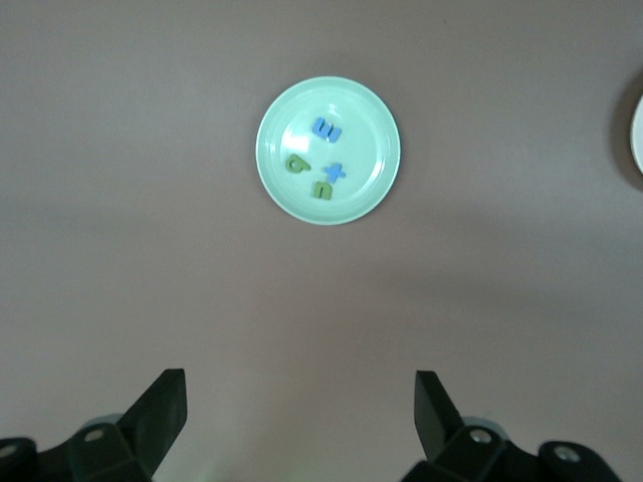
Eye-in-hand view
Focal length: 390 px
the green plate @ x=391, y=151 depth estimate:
53.9 centimetres
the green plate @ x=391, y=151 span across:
20.0 centimetres
